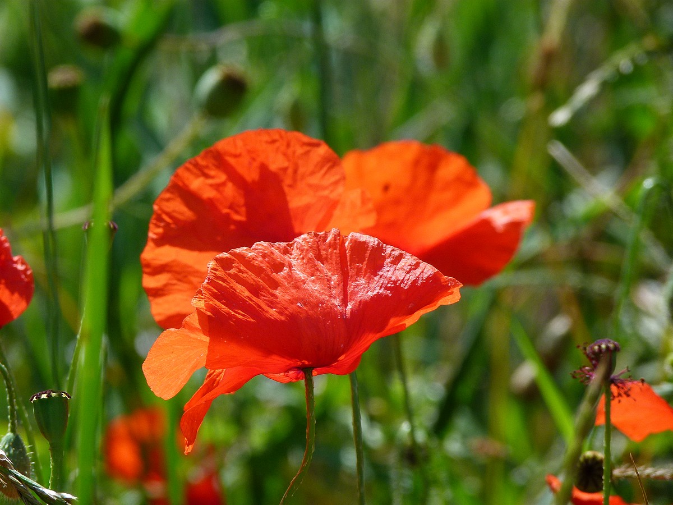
[request] Planning a pinch grasp on the poppy seed pod at (51, 414): how wide is it?
[reply] 0.8 cm
[request] How much length does the poppy seed pod at (51, 414) have?
a) 1.3 cm
b) 2.7 cm
[reply] a) 1.3 cm
